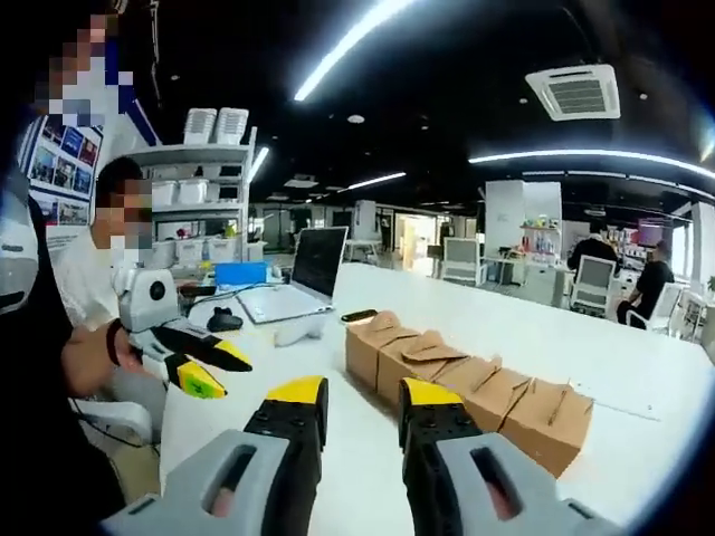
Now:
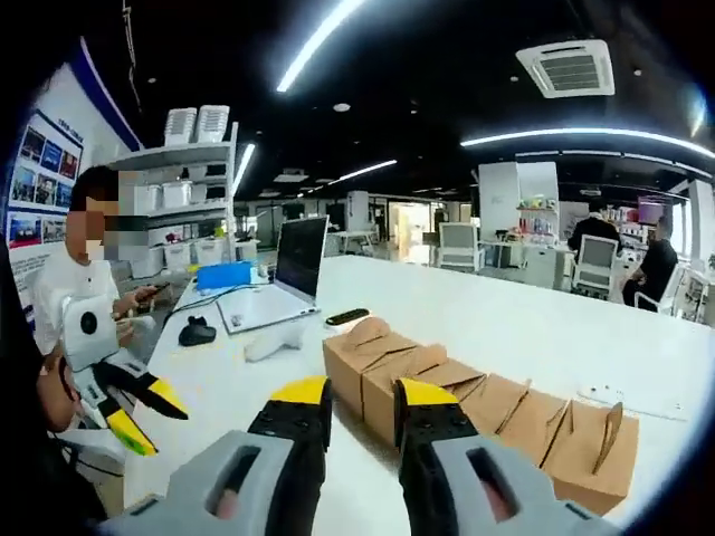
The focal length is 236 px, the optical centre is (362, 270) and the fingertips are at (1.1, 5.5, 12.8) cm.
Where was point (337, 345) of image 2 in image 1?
[359, 331]
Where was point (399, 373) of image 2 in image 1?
[406, 350]
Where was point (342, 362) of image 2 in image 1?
[363, 343]
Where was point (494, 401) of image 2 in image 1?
[472, 371]
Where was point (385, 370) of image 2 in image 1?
[397, 348]
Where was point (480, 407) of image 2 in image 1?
[461, 373]
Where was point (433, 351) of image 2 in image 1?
[430, 336]
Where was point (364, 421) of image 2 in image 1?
[377, 392]
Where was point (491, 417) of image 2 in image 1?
[469, 382]
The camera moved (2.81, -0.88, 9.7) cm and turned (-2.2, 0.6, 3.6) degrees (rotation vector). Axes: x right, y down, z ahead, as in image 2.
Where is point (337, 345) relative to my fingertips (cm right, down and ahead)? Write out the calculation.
Same point in image 1: (359, 331)
Lens distortion: small
Without the rotation = (359, 331) rotated by (2.2, -0.6, -3.6) degrees = (360, 322)
Shift in x = 360 - 337 = 23 px
Pixels from centre = 360 - 362 = -2 px
Depth = (focal length * move right - pixels from centre * move ahead) / shift = (236 * 2.81 - (-2) * 9.7) / 23 = (663.16 - (-19.4)) / 23 = 682.56 / 23 = 29.7 cm
Right of the camera ~ -3.2 cm
Down from the camera ~ 9.9 cm
Offset = (right, down, depth) - fingertips = (-3.2, 9.9, 29.7) - (1.1, 5.5, 12.8) = (-4.3, 4.4, 16.9) cm
Between the fingers? no
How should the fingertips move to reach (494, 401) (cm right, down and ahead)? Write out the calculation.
Same point in image 1: (472, 371)
Lens distortion: too large to triangulate
Estimated depth ~ 16.2 cm
Right of the camera ~ 11.8 cm
Down from the camera ~ 11.7 cm
Offset = (right, down, depth) - fingertips = (11.8, 11.7, 16.2) - (1.1, 5.5, 12.8) = (10.7, 6.2, 3.4) cm
Between the fingers? no
